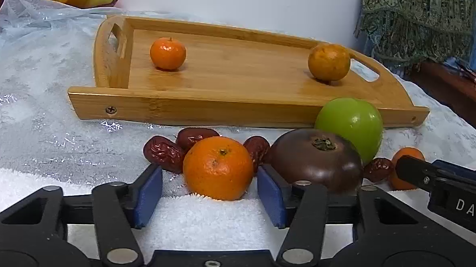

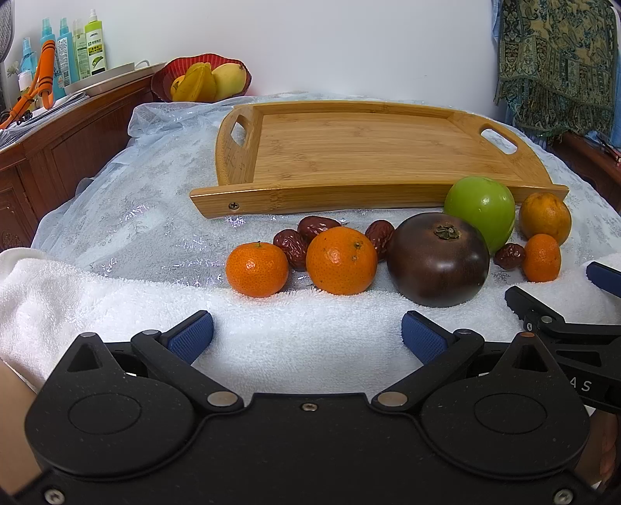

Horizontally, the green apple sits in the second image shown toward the right.
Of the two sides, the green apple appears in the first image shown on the right.
